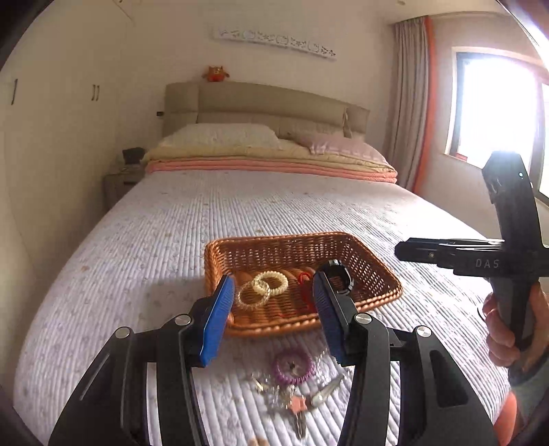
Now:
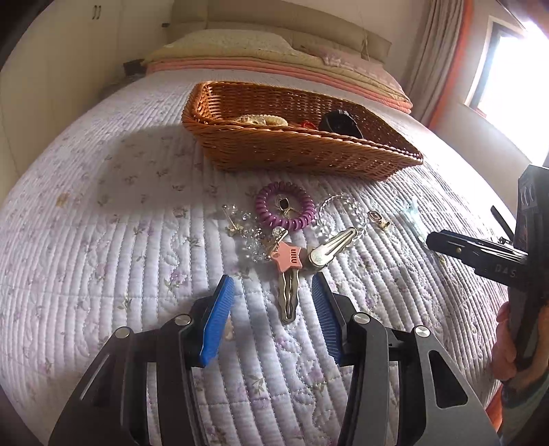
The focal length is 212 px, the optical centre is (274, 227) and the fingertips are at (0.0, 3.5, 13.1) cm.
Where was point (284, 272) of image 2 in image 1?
[296, 413]
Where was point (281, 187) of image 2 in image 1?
[289, 351]
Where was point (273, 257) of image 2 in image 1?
[289, 407]
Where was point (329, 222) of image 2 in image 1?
[325, 370]
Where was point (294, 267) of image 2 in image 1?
[303, 411]
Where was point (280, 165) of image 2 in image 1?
[286, 331]
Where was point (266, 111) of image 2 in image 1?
[267, 262]
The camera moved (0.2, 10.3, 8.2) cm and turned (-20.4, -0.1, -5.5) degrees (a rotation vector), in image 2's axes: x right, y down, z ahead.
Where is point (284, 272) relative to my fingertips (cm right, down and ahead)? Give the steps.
In image 1: (296, 413)
Lens distortion: too large to triangulate
Depth by eye ~ 13.6 cm
Right of the camera = (x - centre x) * depth / focal length = (284 - 274) * 13.6 / 212 = 0.6 cm
Down from the camera = (y - centre y) * depth / focal length = (272 - 227) * 13.6 / 212 = 2.9 cm
Offset = (right, down, depth) - fingertips = (0.6, 2.9, 13.6) - (0.0, 3.5, 13.1) = (0.6, -0.6, 0.5) cm
Would the fingertips close on that exact spot? maybe
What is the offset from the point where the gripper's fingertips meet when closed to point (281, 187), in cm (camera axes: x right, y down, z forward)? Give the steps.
In image 1: (289, 351)
Lens distortion: too large to triangulate
Depth by eye ~ 18.9 cm
Right of the camera = (x - centre x) * depth / focal length = (281 - 274) * 18.9 / 212 = 0.6 cm
Down from the camera = (y - centre y) * depth / focal length = (187 - 227) * 18.9 / 212 = -3.6 cm
Offset = (right, down, depth) - fingertips = (0.6, -3.6, 18.9) - (0.0, 3.5, 13.1) = (0.6, -7.1, 5.8) cm
Would the fingertips close on that exact spot? no
